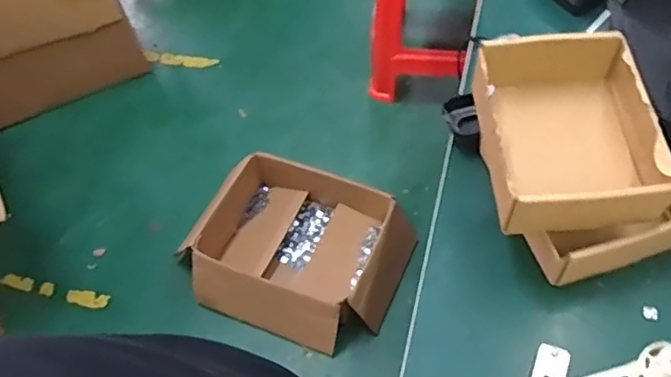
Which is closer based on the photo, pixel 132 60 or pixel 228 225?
pixel 228 225

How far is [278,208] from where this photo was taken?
1.433m

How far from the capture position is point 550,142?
52.4 centimetres

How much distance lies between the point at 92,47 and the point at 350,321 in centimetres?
98.6

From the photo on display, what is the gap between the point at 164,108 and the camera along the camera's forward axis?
1688 millimetres

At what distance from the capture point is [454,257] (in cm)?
53.4

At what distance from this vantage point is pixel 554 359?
450mm

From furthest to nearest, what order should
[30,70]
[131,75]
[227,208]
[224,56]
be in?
[224,56] > [131,75] > [30,70] > [227,208]

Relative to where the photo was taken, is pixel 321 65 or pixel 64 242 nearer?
pixel 64 242

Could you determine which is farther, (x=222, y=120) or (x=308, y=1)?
(x=308, y=1)

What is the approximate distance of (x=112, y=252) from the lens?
1403mm

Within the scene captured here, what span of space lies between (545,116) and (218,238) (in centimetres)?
96.2

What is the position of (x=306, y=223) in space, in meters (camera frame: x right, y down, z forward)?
(-0.063, 0.087, 1.421)

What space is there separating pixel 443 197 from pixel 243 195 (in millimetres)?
882

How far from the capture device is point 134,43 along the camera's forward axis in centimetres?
168.9

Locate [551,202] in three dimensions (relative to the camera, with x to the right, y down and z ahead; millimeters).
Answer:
(164, 11, 441)

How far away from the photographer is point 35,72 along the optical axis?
157.5cm

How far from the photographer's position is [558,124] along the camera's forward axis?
20.99 inches

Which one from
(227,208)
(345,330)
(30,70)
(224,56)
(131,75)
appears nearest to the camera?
(345,330)

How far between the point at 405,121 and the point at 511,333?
115.1cm

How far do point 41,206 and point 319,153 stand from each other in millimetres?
676

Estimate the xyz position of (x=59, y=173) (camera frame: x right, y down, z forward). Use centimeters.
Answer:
(-66.8, -2.9, 155.3)

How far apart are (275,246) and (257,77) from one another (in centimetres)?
63.4
